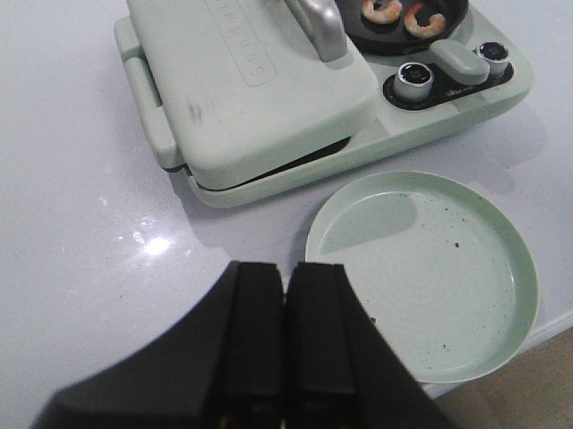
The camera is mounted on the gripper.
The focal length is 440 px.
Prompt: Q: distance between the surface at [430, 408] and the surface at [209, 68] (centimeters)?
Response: 34.0

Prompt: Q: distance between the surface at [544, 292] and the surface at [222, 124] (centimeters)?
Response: 29.6

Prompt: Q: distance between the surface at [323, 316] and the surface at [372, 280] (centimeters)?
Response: 29.2

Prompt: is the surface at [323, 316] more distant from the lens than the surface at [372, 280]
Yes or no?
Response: No

